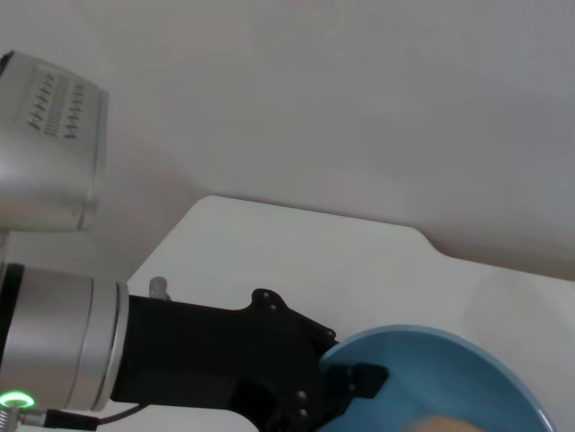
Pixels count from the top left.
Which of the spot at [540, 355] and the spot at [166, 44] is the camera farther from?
the spot at [166, 44]
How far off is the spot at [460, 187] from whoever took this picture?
0.422 m
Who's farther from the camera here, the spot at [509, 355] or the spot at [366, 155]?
the spot at [366, 155]
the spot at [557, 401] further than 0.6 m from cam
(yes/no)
no
